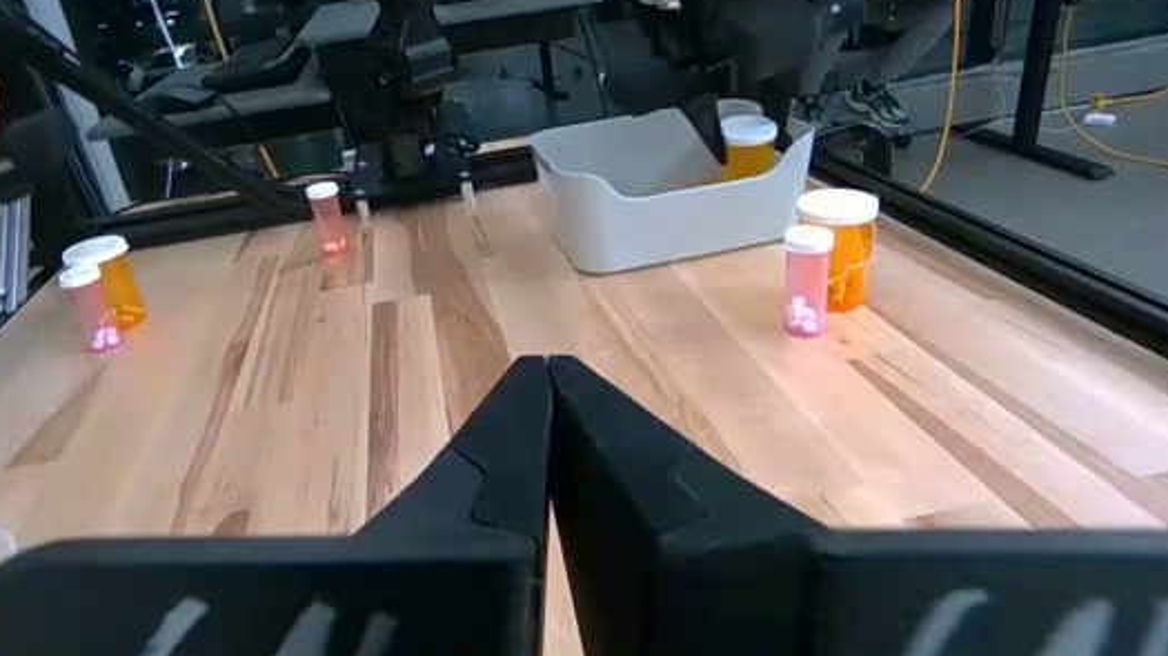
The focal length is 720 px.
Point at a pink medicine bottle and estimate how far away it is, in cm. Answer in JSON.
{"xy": [806, 239], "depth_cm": 40.8}
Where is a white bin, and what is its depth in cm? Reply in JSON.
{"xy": [628, 170], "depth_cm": 64.1}
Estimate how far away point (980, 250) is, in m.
0.474
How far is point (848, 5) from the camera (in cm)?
50.0
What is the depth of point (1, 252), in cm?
64.5
